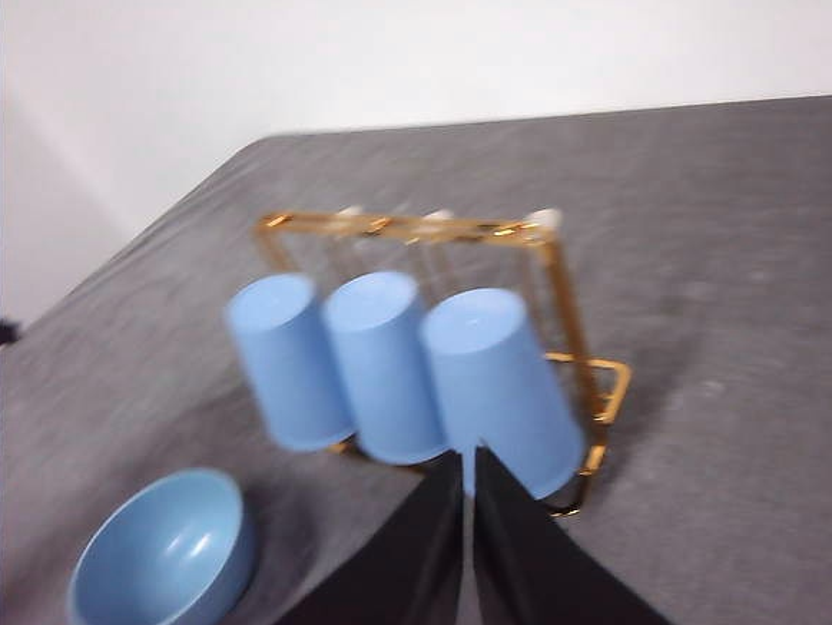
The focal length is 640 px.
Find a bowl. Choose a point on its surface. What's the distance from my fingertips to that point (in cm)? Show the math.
Where the fingertips would meet: at (470, 471), depth ≈ 12.3 cm
Bowl: at (161, 555), depth ≈ 46.2 cm
Forward = object depth - fingertip depth = 46.2 - 12.3 = 33.9 cm
Right of the fingertips ≈ -21.7 cm
Down from the fingertips ≈ 14.1 cm
Total distance = √(forward² + right² + down²) = √(33.9² + (-21.7)² + 14.1²) = 42.6 cm
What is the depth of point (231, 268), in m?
0.789
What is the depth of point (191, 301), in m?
0.760
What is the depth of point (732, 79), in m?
0.686
